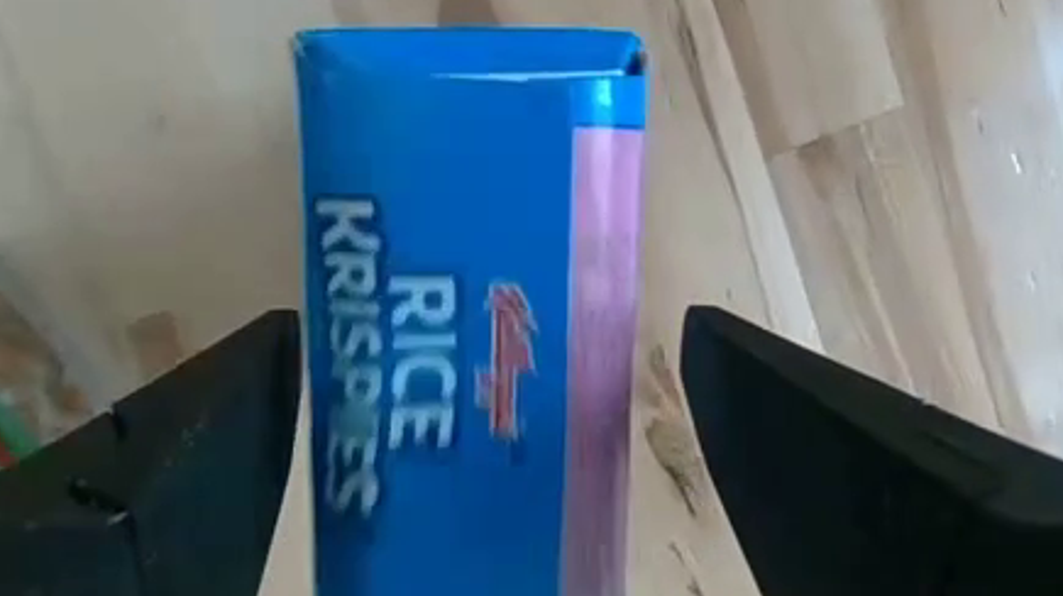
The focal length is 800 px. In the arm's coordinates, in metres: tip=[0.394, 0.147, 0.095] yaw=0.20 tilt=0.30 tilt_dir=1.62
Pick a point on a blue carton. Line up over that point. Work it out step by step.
Blue carton: at (472, 125)
Where the gripper would land: (502, 339)
Error right in the image ≈ -0.006 m
Error up in the image ≈ 0.029 m
Image right, in the arm's axes = (cos(yaw), sin(yaw)) = (cos(0.20), sin(0.20)) = (0.980, 0.199)
Image up, in the arm's axes = (-sin(yaw), cos(yaw)) = (-0.199, 0.980)
Move = error right × image right + error up × image up = -0.006 × (0.980, 0.199) + 0.029 × (-0.199, 0.980) = (-0.012, 0.027) m
Goal = tip + move = (0.394, 0.147) + (-0.012, 0.027) = (0.382, 0.174) m
Distance to move = √((-0.012)² + 0.027²) = 0.030 m
Lined up before moving (within 0.02 m)? 0.030 ≥ 0.02, so no
